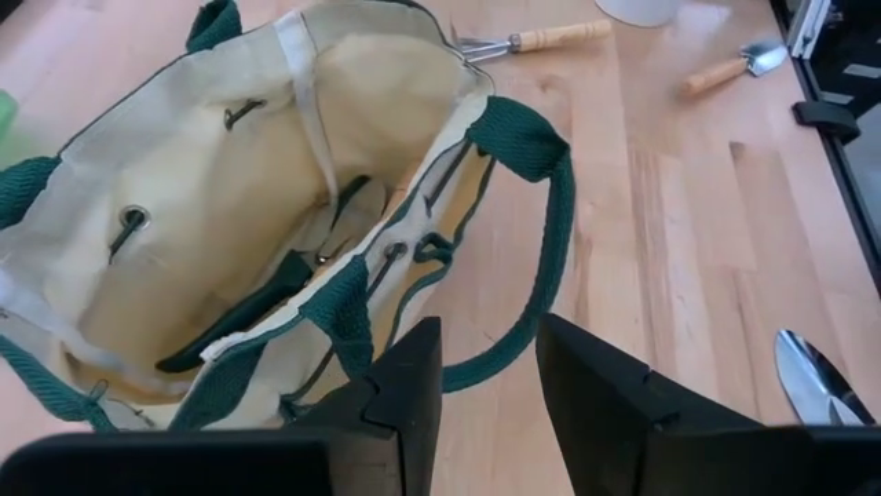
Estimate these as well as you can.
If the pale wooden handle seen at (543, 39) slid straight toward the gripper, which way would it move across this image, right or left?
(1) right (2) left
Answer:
2
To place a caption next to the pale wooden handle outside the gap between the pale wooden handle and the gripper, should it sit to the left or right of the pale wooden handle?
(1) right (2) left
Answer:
1
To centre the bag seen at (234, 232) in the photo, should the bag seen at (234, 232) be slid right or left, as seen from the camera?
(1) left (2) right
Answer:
2
